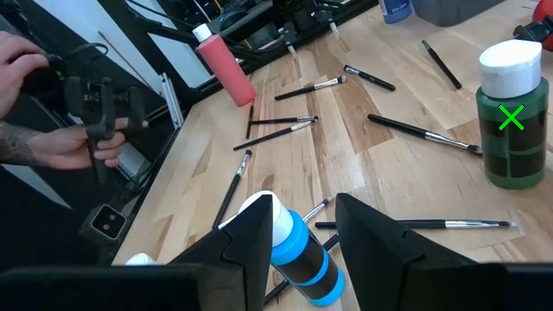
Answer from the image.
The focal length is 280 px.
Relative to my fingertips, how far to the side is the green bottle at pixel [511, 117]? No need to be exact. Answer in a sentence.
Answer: It comes to 123 mm right.
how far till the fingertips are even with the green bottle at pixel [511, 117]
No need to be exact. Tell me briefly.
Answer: Approx. 64 mm.
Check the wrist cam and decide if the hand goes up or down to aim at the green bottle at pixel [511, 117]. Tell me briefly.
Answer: Direction: up.
